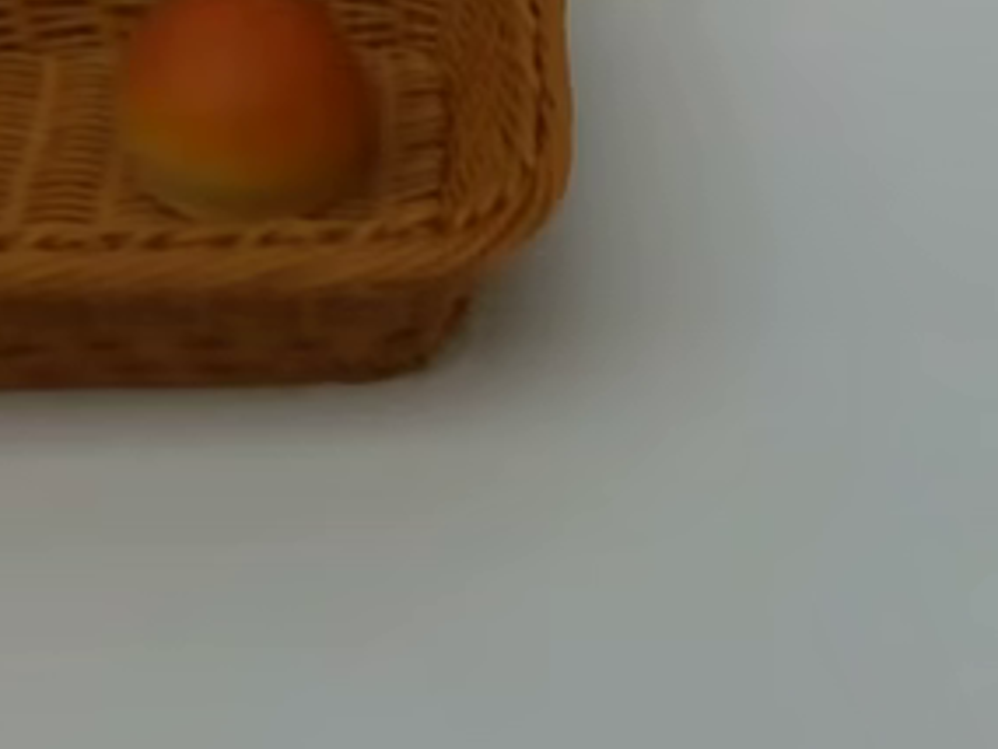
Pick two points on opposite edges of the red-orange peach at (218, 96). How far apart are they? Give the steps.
Real size ≈ 6.6 cm
Endpoints: (120, 96), (372, 96)
Apparent size = 372 - 120 = 252 px
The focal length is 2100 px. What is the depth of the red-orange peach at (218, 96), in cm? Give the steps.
Depth = focal length × real size / apparent size = 2100 × 6.6 / 252 = 55.0 cm
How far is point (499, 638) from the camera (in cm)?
48.2
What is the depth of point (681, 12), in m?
0.660
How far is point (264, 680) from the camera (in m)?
0.475
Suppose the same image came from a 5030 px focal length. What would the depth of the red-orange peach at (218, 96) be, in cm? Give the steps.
Depth = focal length × real size / apparent size = 5030 × 6.6 / 252 = 131.7 cm
